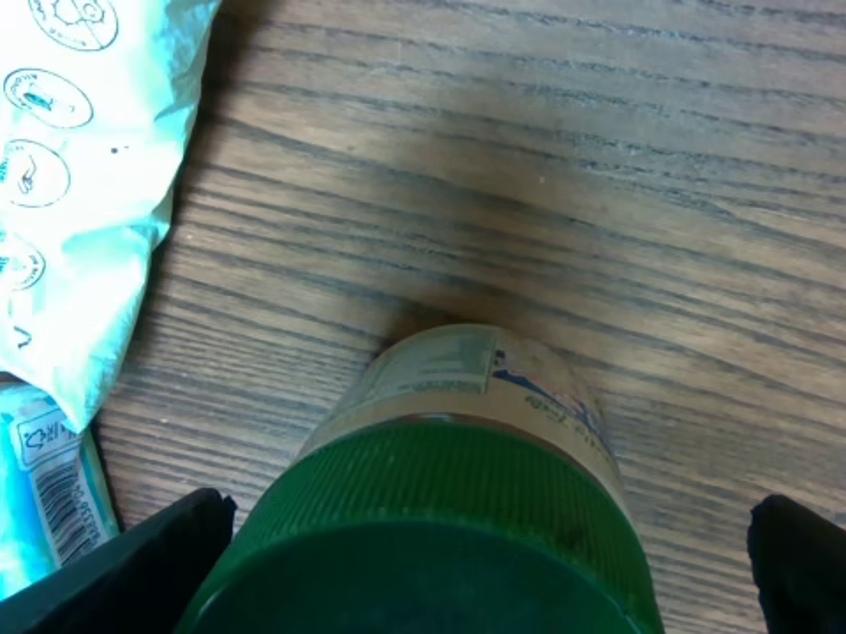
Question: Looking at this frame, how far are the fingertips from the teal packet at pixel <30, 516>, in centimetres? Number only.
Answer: 12.0

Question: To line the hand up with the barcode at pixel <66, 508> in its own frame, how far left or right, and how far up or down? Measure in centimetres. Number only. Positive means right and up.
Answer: -11.2, -3.4

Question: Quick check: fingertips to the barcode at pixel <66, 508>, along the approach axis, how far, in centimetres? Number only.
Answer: 3.8

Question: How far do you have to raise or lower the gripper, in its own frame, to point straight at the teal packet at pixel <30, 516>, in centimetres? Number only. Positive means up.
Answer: -2.8

